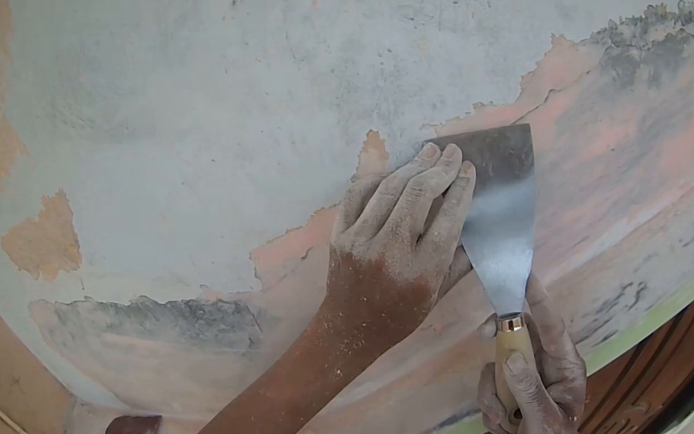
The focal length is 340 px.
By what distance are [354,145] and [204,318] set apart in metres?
0.214

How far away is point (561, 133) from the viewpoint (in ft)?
0.680

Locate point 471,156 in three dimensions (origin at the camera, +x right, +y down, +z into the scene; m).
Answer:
(0.078, -0.038, 0.204)

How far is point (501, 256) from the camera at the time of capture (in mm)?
196

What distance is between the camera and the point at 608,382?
64.8 cm

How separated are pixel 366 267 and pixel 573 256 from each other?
0.719 ft

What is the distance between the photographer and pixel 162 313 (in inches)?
11.55

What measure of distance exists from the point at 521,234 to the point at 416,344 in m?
0.175

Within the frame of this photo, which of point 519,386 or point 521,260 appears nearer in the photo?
point 519,386

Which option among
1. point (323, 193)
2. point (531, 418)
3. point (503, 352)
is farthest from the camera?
point (323, 193)

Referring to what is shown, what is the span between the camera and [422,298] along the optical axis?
17.5 centimetres

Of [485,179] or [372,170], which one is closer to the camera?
[485,179]

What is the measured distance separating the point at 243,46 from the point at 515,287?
221 millimetres

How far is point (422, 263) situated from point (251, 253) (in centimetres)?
14.1

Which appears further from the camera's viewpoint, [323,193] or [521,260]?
[323,193]

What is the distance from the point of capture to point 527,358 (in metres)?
0.177

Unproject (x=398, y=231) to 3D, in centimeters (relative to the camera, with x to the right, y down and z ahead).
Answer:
(2.7, 0.7, 17.6)

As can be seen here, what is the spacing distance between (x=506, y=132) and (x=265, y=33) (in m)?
0.161

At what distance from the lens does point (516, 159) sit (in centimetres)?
19.7

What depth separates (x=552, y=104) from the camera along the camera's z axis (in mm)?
196

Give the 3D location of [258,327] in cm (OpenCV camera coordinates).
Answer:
(-8.3, 10.2, 30.1)

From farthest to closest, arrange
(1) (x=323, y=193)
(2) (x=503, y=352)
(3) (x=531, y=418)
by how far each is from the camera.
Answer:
(1) (x=323, y=193) > (2) (x=503, y=352) > (3) (x=531, y=418)

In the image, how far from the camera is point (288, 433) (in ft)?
0.723
